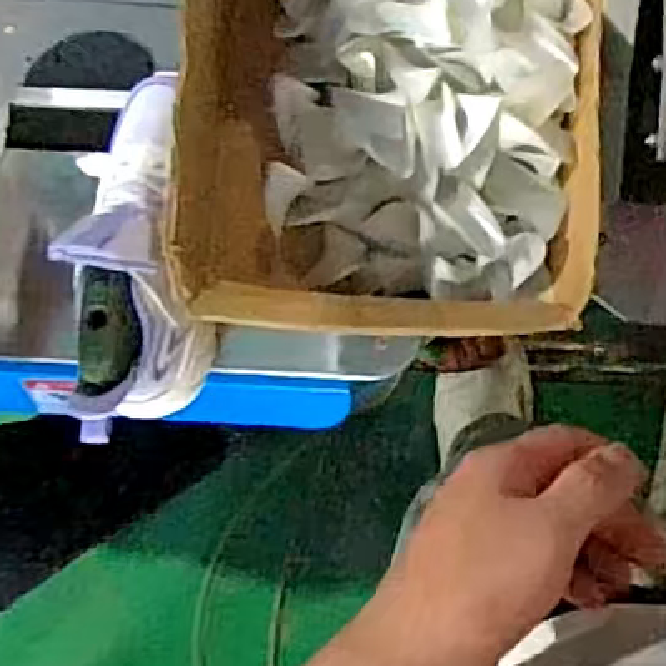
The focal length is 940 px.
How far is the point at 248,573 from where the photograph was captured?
1571mm

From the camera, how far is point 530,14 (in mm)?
597

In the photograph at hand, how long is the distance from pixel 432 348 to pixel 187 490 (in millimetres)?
426

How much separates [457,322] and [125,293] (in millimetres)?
213

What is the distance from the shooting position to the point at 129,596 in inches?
66.72

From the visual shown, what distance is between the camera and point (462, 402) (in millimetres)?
1366

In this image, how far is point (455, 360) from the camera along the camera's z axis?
136.3 centimetres

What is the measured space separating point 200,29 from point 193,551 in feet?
3.561

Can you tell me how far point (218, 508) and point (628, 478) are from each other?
1182mm

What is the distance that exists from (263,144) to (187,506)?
3.060ft

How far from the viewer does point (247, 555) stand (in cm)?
156.0

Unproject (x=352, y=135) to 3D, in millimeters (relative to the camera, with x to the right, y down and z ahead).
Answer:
(13, -133, 621)

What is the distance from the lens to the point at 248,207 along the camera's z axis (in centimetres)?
66.6

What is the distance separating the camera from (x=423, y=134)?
620mm

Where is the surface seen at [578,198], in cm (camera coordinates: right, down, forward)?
(16.3, -8.9, 60.1)

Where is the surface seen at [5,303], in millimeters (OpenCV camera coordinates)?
(-261, -30, 826)

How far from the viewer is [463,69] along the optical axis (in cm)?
62.4
